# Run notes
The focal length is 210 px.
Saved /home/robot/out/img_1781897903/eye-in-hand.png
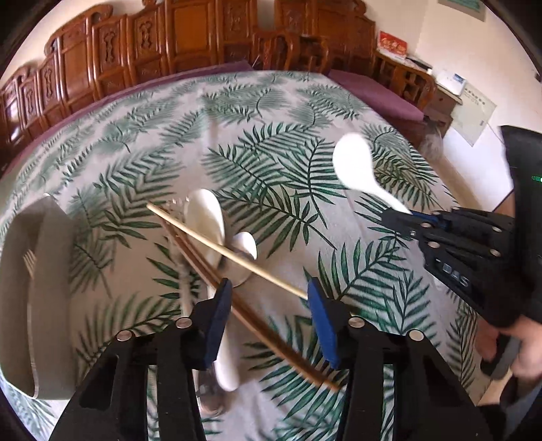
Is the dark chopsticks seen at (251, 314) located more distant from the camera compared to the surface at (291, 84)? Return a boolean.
false
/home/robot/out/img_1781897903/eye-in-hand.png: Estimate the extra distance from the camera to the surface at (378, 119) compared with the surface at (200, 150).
10.4 cm
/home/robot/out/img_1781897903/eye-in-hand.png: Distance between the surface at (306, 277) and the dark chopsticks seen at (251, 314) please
5.3 cm
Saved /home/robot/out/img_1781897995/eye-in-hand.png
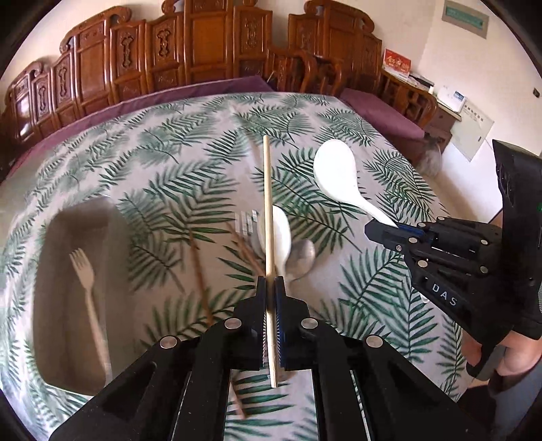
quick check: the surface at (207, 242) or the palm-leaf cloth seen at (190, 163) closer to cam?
the surface at (207, 242)
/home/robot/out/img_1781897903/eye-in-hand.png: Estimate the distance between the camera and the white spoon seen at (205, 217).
15.9 cm
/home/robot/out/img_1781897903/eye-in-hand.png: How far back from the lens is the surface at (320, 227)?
18.6 cm
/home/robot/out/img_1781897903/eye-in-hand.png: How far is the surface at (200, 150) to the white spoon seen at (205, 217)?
12.0 cm
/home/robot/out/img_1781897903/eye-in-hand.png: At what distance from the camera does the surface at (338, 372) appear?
12.1 cm
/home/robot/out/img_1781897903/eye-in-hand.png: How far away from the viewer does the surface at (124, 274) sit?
14.6 cm
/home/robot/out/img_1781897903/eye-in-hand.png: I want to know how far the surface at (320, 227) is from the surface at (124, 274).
18.2 cm
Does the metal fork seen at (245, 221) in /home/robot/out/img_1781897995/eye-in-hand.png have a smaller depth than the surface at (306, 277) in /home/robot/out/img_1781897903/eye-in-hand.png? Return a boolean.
false
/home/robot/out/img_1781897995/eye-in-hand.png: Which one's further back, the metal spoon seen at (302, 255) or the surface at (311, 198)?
the surface at (311, 198)
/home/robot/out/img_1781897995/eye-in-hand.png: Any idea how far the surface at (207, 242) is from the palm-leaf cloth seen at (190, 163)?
15.0 cm
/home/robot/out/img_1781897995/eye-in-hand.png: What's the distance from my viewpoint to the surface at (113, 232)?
16.1 cm
